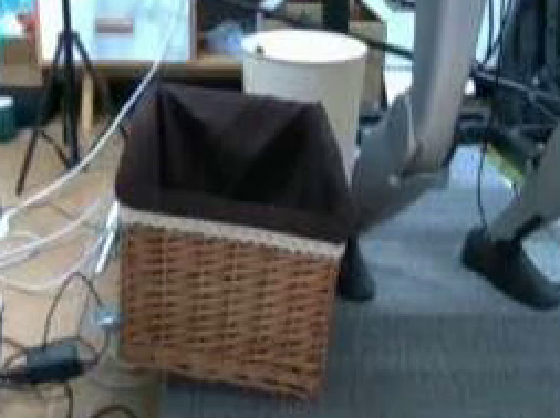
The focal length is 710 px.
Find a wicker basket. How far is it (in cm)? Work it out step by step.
Position in the image: (226, 301)
Endpoints: (123, 287), (330, 321)
Apparent size = √((330 − 123)² + (321 − 287)²) = 210 px
Actual size ≈ 28.2 cm
Depth = focal length × actual size ÷ apparent size = 710 × 28.2 ÷ 210 = 95.3 cm
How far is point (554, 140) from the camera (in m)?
1.12
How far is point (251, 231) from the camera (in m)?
0.92
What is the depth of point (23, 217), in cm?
177.7
